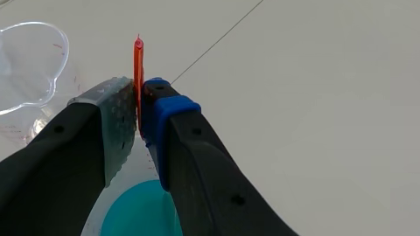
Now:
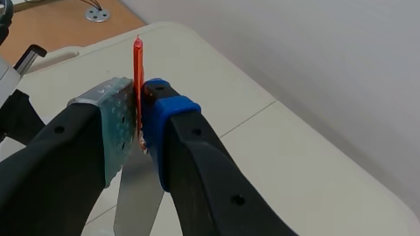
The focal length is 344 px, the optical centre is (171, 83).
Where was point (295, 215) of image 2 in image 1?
[378, 78]
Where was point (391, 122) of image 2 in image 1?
out of view
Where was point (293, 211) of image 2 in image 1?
[374, 73]
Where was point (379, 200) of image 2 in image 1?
out of view
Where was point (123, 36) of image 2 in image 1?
out of view
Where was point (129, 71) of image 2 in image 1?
out of view
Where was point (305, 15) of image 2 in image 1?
out of view
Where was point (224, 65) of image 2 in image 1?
out of view
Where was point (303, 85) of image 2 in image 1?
out of view
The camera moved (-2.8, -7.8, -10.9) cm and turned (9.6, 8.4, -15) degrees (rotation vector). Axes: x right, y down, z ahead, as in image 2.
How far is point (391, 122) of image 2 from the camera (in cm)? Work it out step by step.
Same point in image 1: out of view, so can't triangulate
Depth ≈ 59.1 cm
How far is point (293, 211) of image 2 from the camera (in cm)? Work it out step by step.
Same point in image 1: (374, 73)
Lens distortion: small
Without the rotation = (374, 73) rotated by (-9.6, -8.4, 15) degrees = (303, 173)
Parallax in y = 173 - 211 = -38 px
Pixels from centre = 173 - 83 = 90 px
Depth = (focal length * move down - pixels from centre * move ahead) / parallax = (344 * (-7.8) - 90 * (-10.9)) / (-38) = (-2683.2 - (-981)) / (-38) = -1702.2 / (-38) = 44.8 cm
